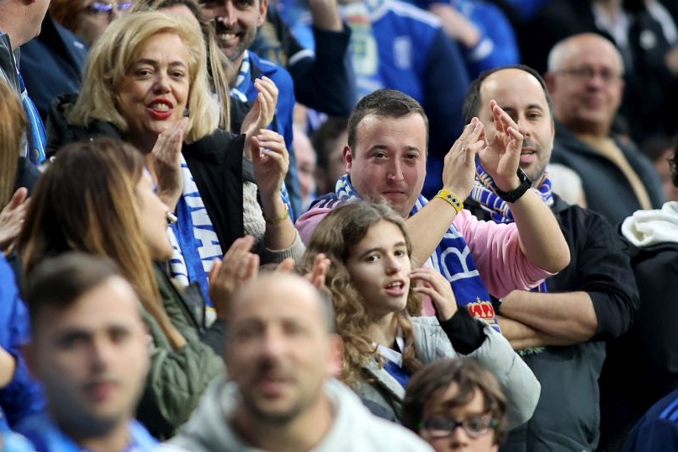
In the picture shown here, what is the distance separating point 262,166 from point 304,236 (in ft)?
1.07

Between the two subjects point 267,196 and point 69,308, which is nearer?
point 69,308

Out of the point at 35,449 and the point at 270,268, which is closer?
the point at 35,449

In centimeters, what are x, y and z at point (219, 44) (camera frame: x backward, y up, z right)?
(-1428, 61, -41)

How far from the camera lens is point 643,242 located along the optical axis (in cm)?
1387

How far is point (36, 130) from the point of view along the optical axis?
496 inches

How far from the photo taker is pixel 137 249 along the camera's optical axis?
10.3 metres

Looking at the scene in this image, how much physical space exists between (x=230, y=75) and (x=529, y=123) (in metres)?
1.06

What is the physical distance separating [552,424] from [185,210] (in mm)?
1323

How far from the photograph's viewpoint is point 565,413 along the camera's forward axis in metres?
12.8

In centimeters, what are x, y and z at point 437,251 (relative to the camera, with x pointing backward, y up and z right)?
(-1328, -8, 31)

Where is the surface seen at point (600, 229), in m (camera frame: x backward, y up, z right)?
(-13.63, -0.01, 0.84)

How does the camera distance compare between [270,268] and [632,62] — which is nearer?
[270,268]

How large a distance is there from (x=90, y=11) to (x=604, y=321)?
8.85ft

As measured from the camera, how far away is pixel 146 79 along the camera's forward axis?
1229cm

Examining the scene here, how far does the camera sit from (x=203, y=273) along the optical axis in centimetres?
1229

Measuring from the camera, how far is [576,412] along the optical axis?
1288 centimetres

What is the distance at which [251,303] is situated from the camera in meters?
8.79

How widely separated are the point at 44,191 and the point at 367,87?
756 cm

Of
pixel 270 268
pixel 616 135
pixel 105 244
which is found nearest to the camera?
pixel 105 244

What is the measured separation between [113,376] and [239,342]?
0.45 m

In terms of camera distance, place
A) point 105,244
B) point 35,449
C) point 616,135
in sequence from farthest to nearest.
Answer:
point 616,135 > point 105,244 > point 35,449

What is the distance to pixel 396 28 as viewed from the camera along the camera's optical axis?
60.1 ft
